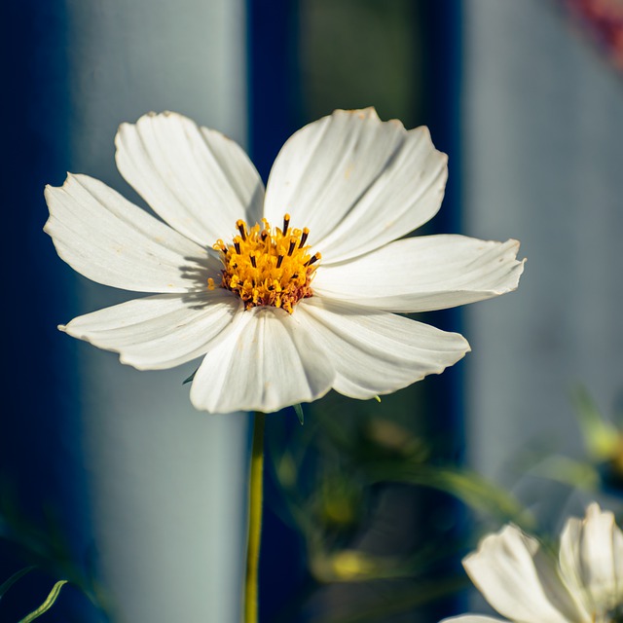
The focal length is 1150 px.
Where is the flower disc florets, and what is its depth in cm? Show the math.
Location: (268, 265)
Opposite edges: (221, 260), (314, 270)
Apparent size = sqrt((314 - 221)**2 + (270 - 260)**2) = 94 px
Physical size ~ 1.5 cm
Depth = focal length * physical size / apparent size = 1150 * 1.5 / 94 = 18.4 cm
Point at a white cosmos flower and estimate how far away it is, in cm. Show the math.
Location: (267, 291)
Opposite edges: (56, 244), (516, 275)
Apparent size = sqrt((516 - 56)**2 + (275 - 244)**2) = 461 px
Physical size ~ 7.1 cm
Depth = focal length * physical size / apparent size = 1150 * 7.1 / 461 = 17.7 cm
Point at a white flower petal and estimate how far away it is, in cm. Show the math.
Location: (424, 274)
Opposite edges: (313, 284), (522, 265)
Apparent size = sqrt((522 - 313)**2 + (284 - 265)**2) = 210 px
Physical size ~ 3.2 cm
Depth = focal length * physical size / apparent size = 1150 * 3.2 / 210 = 17.5 cm
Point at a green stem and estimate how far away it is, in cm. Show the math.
Location: (254, 523)
Opposite edges: (250, 622), (258, 412)
Apparent size = sqrt((258 - 250)**2 + (622 - 412)**2) = 210 px
Physical size ~ 2.8 cm
Depth = focal length * physical size / apparent size = 1150 * 2.8 / 210 = 15.3 cm
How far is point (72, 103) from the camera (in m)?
0.220
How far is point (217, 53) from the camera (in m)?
0.243
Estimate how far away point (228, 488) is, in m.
0.264
